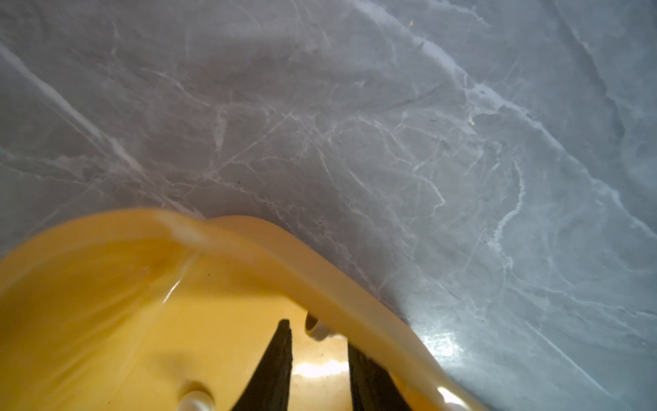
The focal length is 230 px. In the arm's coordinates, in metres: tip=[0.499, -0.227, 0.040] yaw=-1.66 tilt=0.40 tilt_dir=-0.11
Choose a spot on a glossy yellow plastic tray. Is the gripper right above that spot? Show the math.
Glossy yellow plastic tray: pixel (147, 300)
Where the gripper would land: (317, 308)
Offset right in the picture ≈ -0.081 m
Offset up in the picture ≈ 0.006 m
Picture right, in the arm's axes = (cos(yaw), sin(yaw)) = (cos(-1.66), sin(-1.66)) = (-0.089, -0.996)
Picture up, in the arm's axes = (-sin(yaw), cos(yaw)) = (0.996, -0.089)
Move = offset right × picture right + offset up × picture up = -0.081 × (-0.089, -0.996) + 0.006 × (0.996, -0.089) = (0.013, 0.080) m
Goal = tip + move = (0.499, -0.227) + (0.013, 0.080) = (0.512, -0.147) m
Distance to move = √(0.013² + 0.080²) = 0.081 m
Lined up (within 0.02 m)? 0.081 ≥ 0.02, so no
